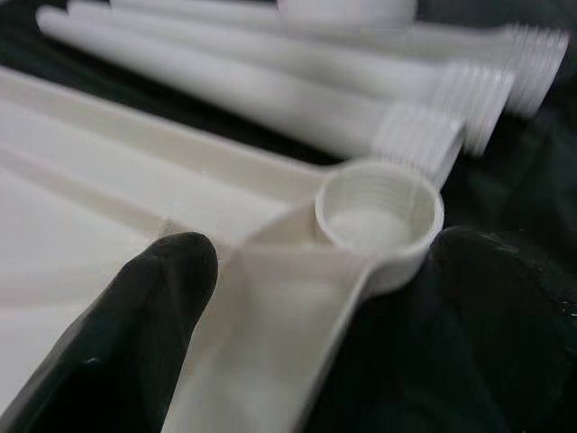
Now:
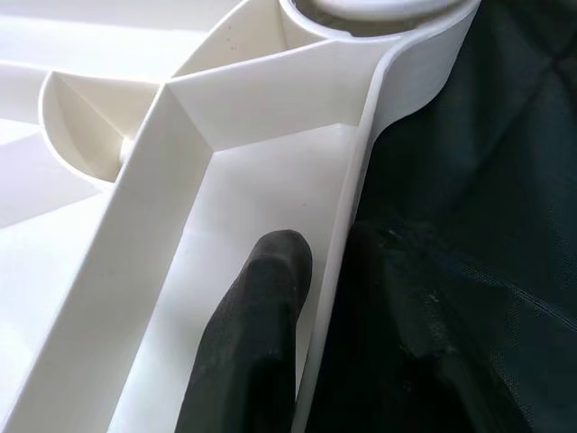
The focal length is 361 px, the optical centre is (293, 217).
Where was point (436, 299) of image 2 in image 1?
on the gripper
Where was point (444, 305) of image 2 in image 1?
on the gripper
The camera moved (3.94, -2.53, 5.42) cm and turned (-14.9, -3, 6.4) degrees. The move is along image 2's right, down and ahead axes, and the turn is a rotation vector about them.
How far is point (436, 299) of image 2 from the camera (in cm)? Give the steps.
In image 1: it moves with the camera, so can't triangulate
Depth by eye ~ 6.1 cm
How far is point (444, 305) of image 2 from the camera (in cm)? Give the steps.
In image 1: it moves with the camera, so can't triangulate
Depth by eye ~ 6.1 cm
